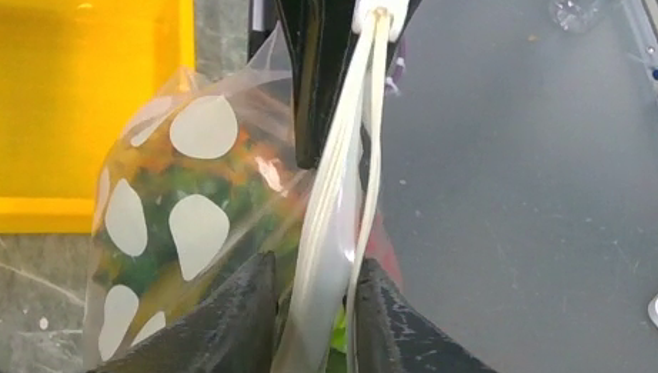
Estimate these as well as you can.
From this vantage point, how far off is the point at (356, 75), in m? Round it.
~0.13 m.
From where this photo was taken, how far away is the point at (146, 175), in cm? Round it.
~20 cm.
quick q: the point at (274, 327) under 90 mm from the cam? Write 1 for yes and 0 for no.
0
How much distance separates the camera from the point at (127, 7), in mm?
~562 mm.
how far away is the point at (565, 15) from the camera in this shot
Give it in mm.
~772 mm.
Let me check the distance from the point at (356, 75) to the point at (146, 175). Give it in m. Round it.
~0.09 m.
